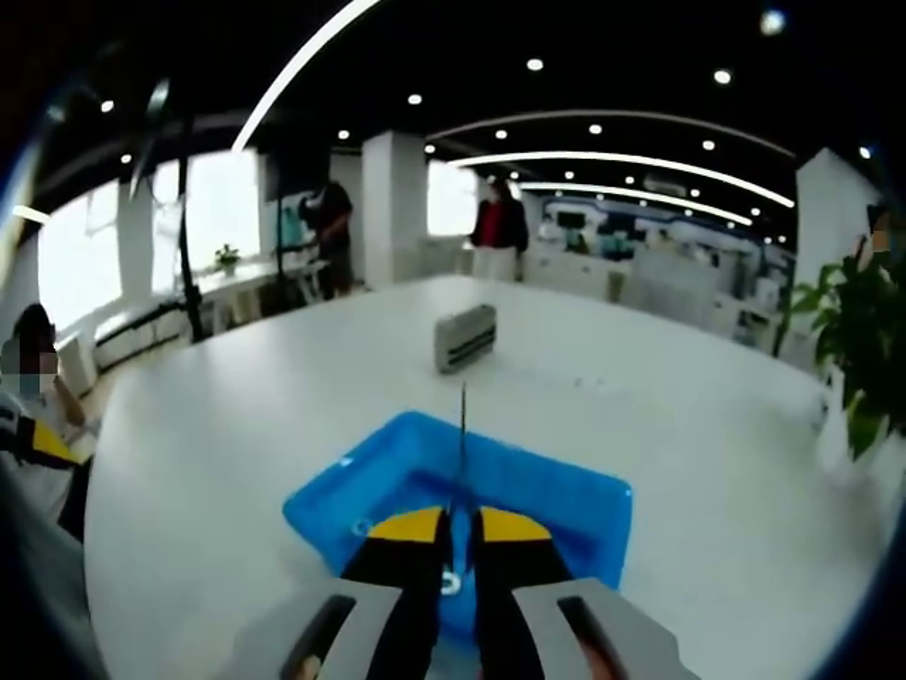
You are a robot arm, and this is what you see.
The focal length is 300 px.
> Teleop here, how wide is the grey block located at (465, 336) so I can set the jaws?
Maybe 7.0 centimetres.
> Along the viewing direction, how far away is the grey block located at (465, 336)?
That's 38.7 centimetres.
